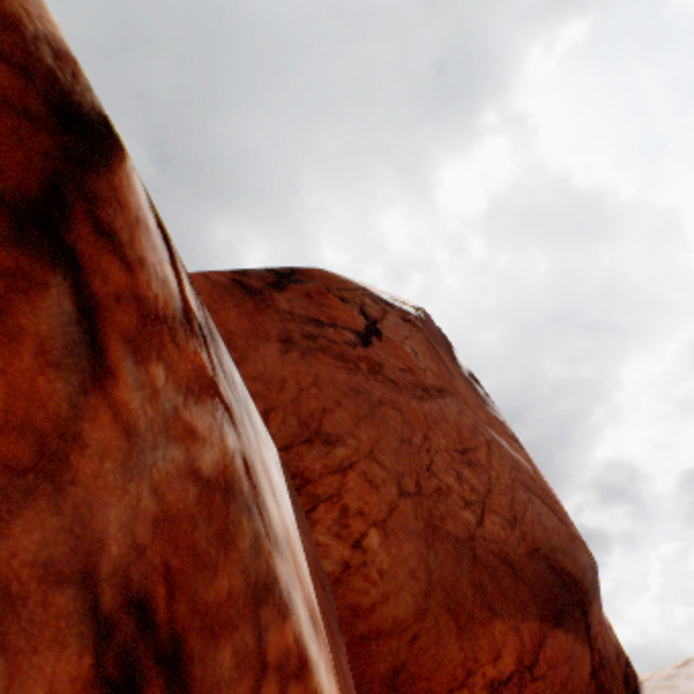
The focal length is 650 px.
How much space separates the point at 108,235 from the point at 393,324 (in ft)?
37.0

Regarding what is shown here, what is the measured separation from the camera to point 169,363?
2126mm

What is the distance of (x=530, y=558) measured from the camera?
9979 mm

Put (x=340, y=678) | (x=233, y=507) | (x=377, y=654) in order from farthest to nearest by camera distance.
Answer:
(x=377, y=654)
(x=340, y=678)
(x=233, y=507)

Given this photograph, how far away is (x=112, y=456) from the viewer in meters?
1.75

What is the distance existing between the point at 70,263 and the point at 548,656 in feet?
30.5

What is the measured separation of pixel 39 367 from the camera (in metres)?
1.59

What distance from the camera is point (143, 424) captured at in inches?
75.4

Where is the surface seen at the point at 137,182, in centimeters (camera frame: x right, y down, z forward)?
(-63, -49, 220)

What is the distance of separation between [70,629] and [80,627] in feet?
0.11

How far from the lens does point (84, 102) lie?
6.95 ft

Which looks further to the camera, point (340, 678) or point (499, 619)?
point (499, 619)

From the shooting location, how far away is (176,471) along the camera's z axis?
2.01m

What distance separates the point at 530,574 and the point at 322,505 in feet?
13.1

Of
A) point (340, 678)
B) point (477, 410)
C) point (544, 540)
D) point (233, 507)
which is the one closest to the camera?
point (233, 507)

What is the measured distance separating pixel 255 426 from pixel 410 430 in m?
6.81

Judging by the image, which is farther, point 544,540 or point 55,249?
point 544,540

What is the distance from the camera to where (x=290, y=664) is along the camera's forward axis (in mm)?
2428

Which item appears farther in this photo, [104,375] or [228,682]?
[228,682]

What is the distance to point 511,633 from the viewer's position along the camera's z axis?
863cm

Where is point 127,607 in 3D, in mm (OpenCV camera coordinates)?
(-554, 673, 1654)

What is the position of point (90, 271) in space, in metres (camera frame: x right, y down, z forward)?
(-0.67, -0.18, 1.86)

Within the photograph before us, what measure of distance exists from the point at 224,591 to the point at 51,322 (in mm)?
1006
